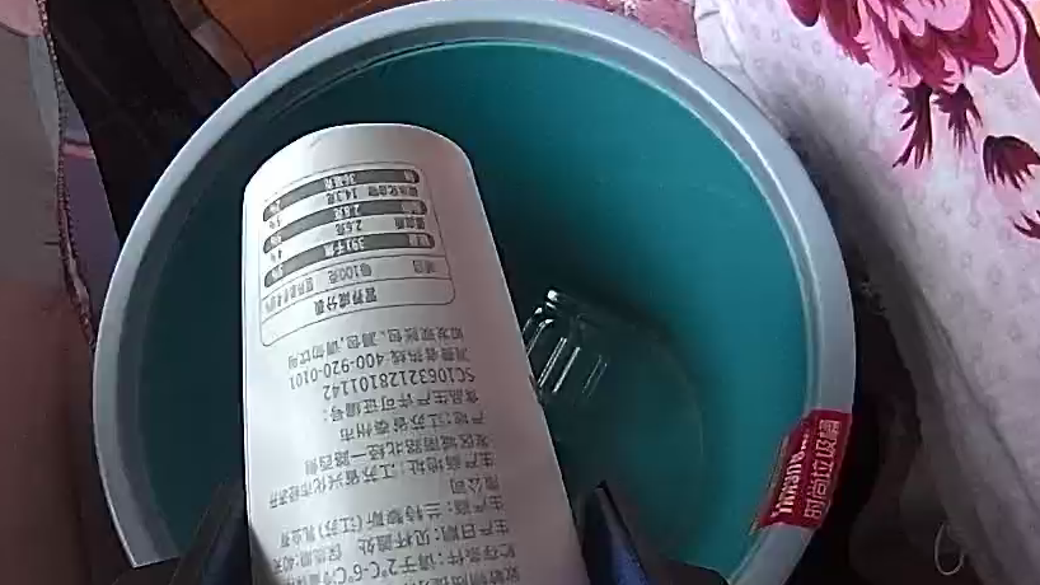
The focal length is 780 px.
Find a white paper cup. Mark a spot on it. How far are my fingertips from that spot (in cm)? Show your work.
Where the fingertips would meet: at (428, 522), depth ≈ 12.9 cm
White paper cup: at (398, 455), depth ≈ 9.8 cm
Forward = object depth - fingertip depth = 9.8 - 12.9 = -3.1 cm
Right of the fingertips ≈ -0.4 cm
Down from the fingertips ≈ -1.8 cm
Straight-line distance = √(forward² + right² + down²) = √((-3.1)² + (-0.4)² + (-1.8)²) = 3.6 cm
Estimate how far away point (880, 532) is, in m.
0.322
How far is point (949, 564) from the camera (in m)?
0.227
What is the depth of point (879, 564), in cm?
32.6
